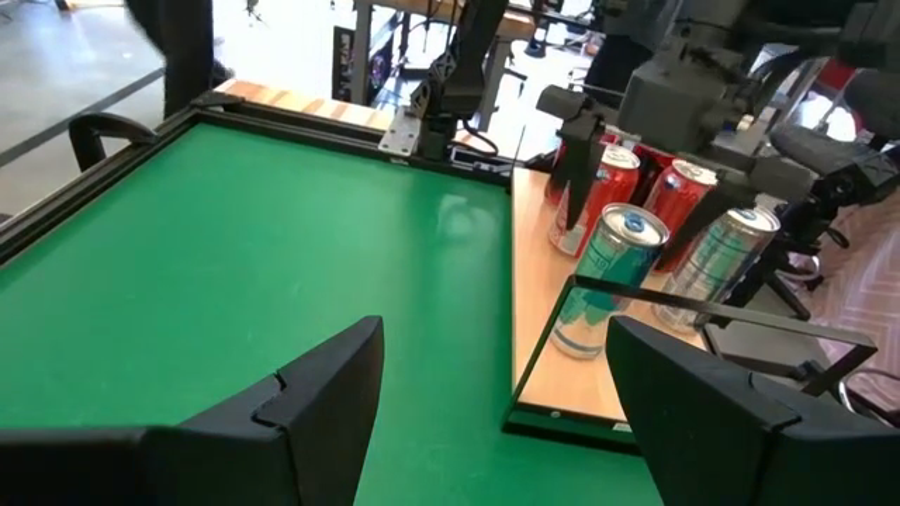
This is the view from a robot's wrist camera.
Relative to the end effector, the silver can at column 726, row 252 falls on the right.
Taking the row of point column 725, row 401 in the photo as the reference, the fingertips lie above it.
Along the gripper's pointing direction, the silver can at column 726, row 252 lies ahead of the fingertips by 28.0 centimeters.
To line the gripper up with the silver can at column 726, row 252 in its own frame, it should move 22.8 centimeters to the right and 7.5 centimeters down.
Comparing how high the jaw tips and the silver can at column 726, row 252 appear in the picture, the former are lower.
